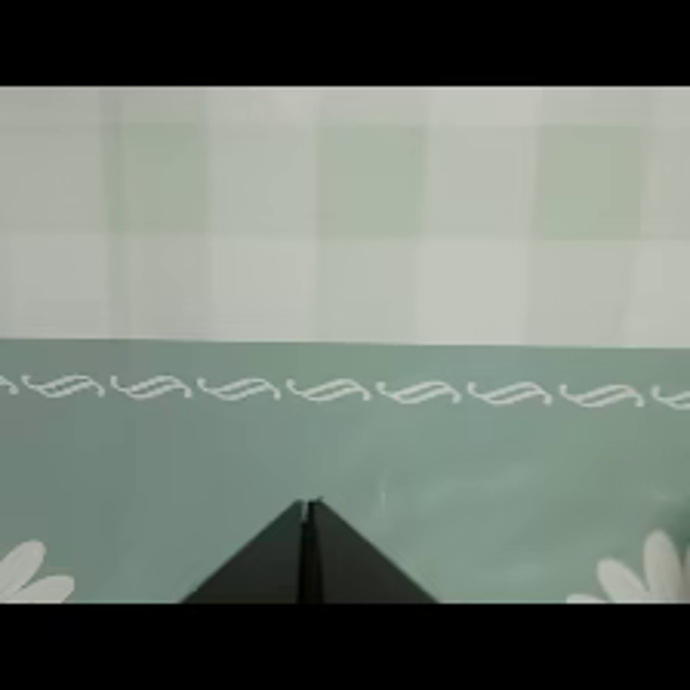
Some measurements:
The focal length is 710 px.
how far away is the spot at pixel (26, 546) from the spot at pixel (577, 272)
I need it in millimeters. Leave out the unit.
258
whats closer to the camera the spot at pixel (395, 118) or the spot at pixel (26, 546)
spot at pixel (395, 118)
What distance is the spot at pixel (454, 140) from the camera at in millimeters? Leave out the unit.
267
